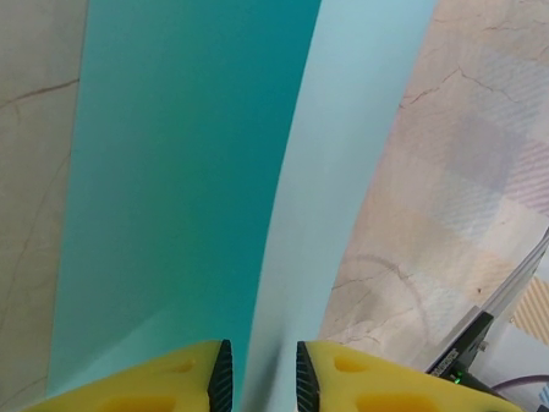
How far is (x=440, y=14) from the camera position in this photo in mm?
133

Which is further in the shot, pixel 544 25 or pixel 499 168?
pixel 499 168

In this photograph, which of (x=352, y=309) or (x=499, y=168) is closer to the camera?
(x=352, y=309)

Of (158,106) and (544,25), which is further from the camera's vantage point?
(544,25)

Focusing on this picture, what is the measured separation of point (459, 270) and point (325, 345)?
244 millimetres

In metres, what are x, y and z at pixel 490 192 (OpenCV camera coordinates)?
(0.121, -0.008, 0.272)

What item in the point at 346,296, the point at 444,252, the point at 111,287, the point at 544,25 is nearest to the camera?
the point at 111,287

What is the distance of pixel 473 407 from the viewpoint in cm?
6.5

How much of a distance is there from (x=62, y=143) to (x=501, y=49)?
0.171 meters

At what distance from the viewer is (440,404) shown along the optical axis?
67mm

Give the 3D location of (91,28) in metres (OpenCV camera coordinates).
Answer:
(-0.025, -0.024, 0.063)

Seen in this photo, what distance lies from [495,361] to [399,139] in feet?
2.205

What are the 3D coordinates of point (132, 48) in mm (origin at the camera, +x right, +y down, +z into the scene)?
(-20, -23, 67)

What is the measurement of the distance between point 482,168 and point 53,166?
215 mm

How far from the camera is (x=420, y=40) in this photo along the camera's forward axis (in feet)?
0.424

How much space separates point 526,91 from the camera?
23.3 centimetres

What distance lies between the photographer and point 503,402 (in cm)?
6.6

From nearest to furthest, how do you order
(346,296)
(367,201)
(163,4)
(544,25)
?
(163,4), (367,201), (346,296), (544,25)

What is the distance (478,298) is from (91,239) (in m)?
0.397

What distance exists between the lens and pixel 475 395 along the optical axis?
0.069 m

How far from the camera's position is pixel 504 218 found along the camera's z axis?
33.5 centimetres

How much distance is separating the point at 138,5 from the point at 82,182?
0.091ft

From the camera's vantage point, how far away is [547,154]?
34.6cm
